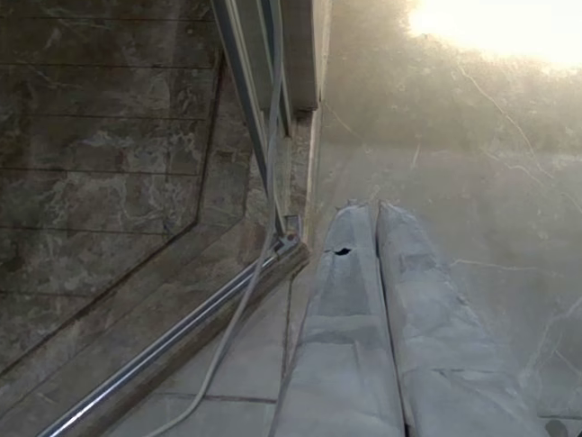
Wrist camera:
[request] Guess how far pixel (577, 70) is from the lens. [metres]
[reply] 0.753 metres
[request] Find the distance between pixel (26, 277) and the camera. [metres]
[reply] 0.651 metres
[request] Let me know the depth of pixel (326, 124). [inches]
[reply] 29.7 inches
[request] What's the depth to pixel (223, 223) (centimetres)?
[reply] 67.3 centimetres
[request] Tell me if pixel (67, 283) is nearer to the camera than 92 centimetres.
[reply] yes
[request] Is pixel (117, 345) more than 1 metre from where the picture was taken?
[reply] no
